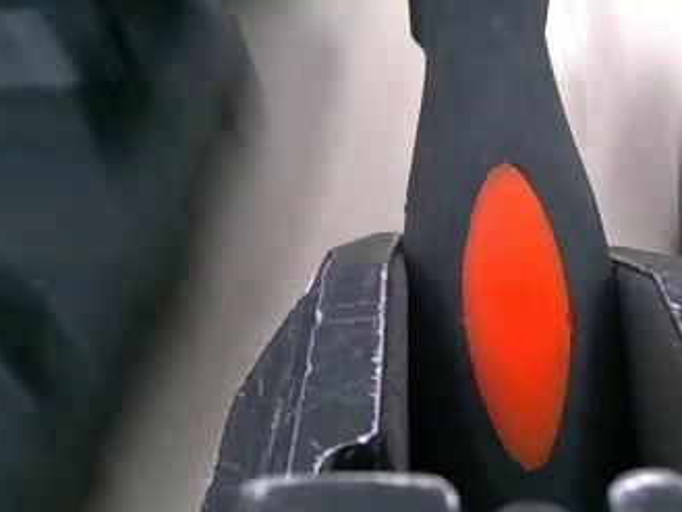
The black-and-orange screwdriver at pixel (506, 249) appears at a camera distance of 0.08 metres.
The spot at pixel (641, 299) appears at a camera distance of 0.08 metres.
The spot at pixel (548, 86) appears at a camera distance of 0.09 metres.
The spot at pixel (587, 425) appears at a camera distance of 0.08 metres.
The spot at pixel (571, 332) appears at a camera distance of 0.08 metres.
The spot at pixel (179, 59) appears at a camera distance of 0.15 metres.
